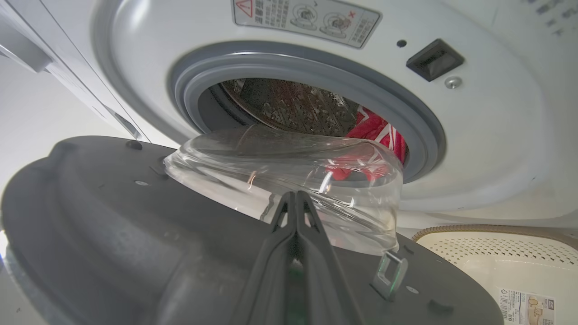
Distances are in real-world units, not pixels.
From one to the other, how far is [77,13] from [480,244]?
61.1 centimetres

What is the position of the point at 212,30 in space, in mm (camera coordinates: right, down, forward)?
(-57, -114, 166)

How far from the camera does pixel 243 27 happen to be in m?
0.15

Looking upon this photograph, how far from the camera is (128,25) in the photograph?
0.18 m

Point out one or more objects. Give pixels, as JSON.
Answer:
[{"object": "washing machine", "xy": [496, 136]}]

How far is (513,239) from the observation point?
14.05 inches

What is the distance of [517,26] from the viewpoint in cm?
10.1

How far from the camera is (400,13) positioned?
4.50 inches

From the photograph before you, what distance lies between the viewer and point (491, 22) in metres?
0.10

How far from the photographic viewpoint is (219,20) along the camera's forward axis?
15.6 centimetres

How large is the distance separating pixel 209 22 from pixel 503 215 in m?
0.46

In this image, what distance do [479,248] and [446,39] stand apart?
1.359ft

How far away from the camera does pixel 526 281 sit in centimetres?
38.2

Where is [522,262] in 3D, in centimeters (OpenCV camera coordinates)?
(42.8, 15.1, 37.9)
